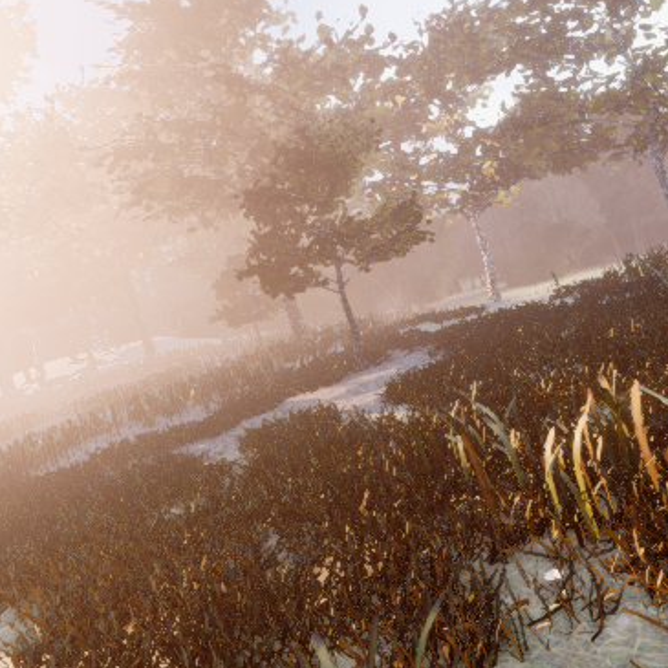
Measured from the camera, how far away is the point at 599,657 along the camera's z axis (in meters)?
4.70

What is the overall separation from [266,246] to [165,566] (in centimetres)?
1477

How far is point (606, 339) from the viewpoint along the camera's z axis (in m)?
13.5

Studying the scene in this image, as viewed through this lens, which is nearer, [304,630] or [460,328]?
[304,630]

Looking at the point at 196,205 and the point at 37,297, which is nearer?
the point at 196,205

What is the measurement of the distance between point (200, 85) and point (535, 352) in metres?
28.9

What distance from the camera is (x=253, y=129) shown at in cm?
3239

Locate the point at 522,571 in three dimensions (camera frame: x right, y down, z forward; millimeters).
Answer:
(1645, 2077, 6026)

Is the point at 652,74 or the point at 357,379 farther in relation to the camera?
the point at 652,74

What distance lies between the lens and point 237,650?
575 centimetres

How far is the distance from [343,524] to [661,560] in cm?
335

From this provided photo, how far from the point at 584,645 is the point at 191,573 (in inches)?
189

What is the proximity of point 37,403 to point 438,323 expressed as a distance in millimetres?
43815

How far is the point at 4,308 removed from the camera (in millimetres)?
61161

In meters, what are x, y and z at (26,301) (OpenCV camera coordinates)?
(-36.29, -3.93, 65.12)

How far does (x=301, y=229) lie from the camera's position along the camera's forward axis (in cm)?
2296

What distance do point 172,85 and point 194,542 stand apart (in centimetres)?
3652

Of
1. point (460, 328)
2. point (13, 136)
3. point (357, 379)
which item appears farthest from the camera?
point (13, 136)

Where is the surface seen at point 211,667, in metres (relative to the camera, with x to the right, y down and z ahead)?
(-1.10, 2.79, 5.46)

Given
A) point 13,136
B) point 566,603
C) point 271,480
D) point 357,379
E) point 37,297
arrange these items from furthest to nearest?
point 37,297
point 13,136
point 357,379
point 271,480
point 566,603

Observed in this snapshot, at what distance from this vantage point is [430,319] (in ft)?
106

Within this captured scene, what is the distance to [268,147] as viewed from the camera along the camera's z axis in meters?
31.5

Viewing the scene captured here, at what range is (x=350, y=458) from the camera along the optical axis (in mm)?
9991
